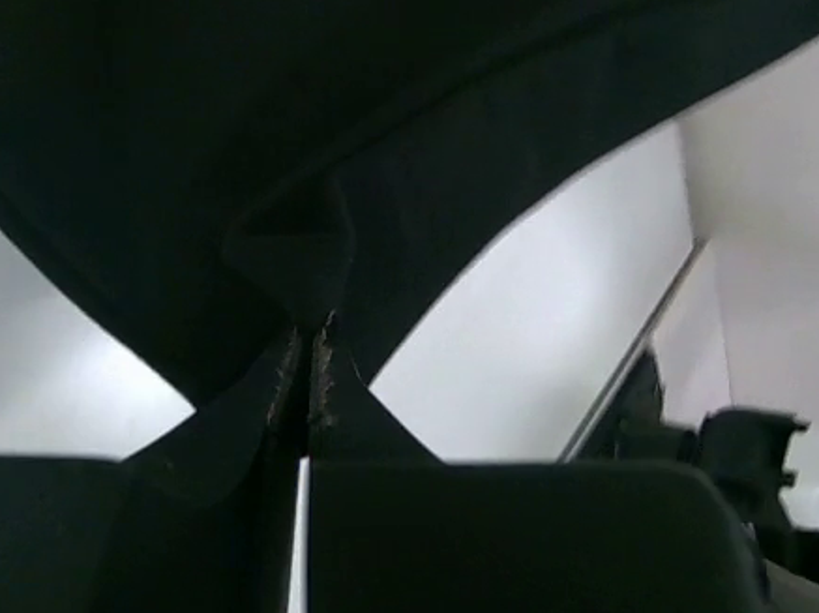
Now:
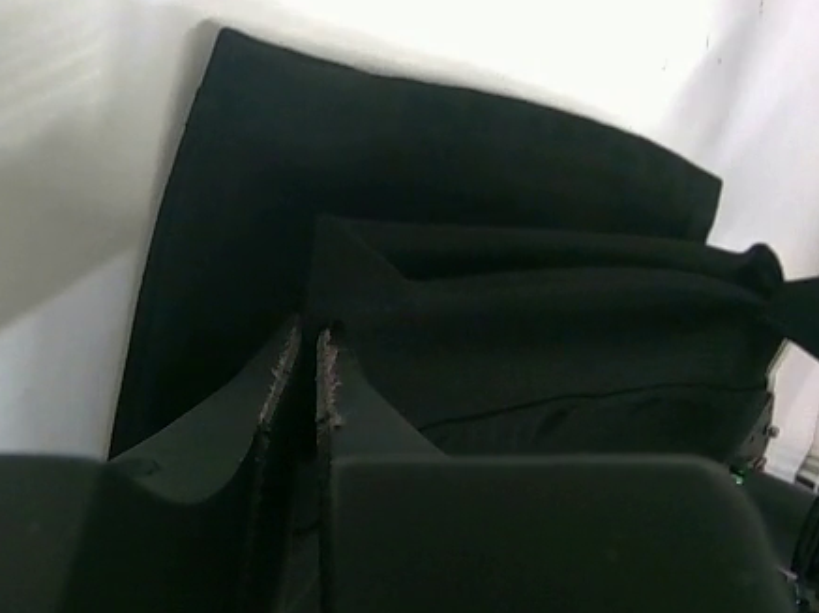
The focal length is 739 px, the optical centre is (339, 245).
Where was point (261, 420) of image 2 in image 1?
on the gripper
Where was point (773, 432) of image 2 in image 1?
[662, 390]
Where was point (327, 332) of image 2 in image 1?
on the gripper
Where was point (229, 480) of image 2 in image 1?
on the gripper
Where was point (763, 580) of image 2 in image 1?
on the gripper
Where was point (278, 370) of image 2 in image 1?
on the gripper
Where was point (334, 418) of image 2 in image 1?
on the gripper
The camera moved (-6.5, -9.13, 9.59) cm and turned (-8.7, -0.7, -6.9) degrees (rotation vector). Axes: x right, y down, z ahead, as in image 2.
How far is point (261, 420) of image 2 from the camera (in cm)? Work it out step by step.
In image 1: it moves with the camera, so can't triangulate
Depth by eye ≈ 9.2 cm
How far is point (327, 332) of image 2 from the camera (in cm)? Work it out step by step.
In image 1: it moves with the camera, so can't triangulate
Depth by eye ≈ 13.4 cm
